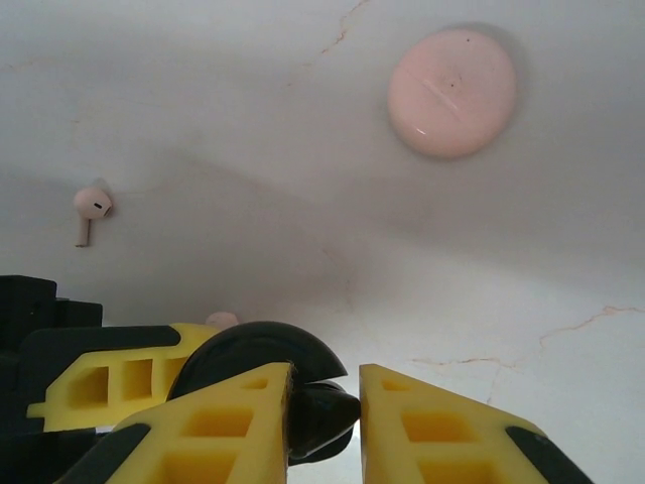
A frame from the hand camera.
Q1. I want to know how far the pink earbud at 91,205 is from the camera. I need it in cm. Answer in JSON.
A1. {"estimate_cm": 19.8}

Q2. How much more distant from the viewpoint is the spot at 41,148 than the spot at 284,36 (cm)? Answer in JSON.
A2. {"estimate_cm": 2.9}

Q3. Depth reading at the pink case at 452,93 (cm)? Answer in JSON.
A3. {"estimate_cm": 15.0}

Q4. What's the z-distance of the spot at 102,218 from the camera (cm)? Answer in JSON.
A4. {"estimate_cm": 20.7}

